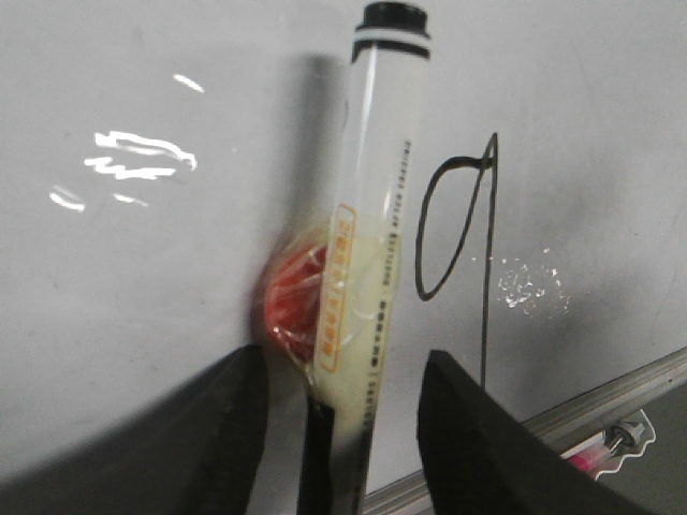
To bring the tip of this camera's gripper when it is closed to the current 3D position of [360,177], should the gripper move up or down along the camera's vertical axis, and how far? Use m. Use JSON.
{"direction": "up", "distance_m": 0.044}

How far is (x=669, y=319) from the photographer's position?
27.3 centimetres

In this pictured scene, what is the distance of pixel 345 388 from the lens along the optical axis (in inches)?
4.24

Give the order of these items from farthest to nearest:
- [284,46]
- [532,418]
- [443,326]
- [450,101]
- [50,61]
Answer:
[532,418] > [443,326] > [450,101] > [284,46] > [50,61]

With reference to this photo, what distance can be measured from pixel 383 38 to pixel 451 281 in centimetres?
8.7

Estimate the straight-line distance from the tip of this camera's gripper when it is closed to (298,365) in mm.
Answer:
11

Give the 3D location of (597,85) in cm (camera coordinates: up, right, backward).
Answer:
(5.3, 8.8, -18.7)

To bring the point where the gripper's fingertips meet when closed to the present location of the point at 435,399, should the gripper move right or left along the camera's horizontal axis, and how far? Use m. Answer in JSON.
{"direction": "right", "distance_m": 0.018}

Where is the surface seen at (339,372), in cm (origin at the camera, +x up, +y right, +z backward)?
(-2.8, -0.1, -10.7)

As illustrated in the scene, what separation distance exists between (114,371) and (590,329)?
19.2 centimetres

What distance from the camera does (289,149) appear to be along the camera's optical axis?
0.395ft

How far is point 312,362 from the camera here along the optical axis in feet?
0.371

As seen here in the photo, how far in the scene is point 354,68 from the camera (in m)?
0.103

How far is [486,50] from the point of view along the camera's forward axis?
0.151 meters

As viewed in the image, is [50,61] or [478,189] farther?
[478,189]

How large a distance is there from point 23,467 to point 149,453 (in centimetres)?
5.1

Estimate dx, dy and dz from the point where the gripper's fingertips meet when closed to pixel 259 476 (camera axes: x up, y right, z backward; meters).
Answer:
(-0.029, -0.021, -0.021)

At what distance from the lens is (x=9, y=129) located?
0.295ft

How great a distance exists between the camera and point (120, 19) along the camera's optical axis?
9.6 cm

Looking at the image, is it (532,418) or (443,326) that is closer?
(443,326)

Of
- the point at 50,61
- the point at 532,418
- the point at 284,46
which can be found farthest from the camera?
the point at 532,418

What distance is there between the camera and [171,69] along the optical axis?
0.335 feet

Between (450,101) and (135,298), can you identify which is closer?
(135,298)

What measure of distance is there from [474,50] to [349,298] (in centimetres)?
8.5

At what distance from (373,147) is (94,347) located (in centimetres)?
6.8

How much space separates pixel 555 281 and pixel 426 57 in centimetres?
12.6

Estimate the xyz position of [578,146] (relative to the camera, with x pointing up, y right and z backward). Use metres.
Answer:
(0.032, 0.083, -0.189)
